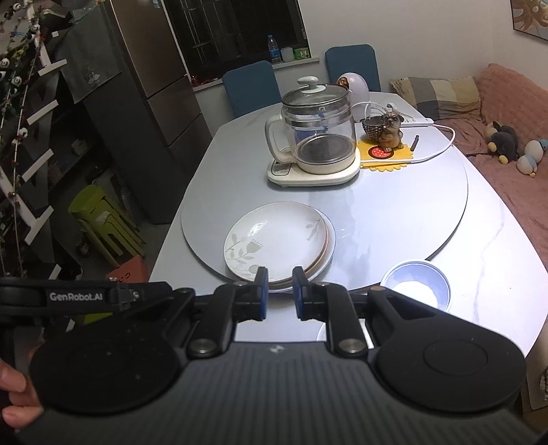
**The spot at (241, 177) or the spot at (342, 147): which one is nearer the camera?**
The spot at (342, 147) is nearer.

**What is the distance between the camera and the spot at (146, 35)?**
About 1118 mm.

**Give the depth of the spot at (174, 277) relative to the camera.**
It's roughly 515 mm from the lens.

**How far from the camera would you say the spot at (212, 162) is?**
The depth is 841 mm.

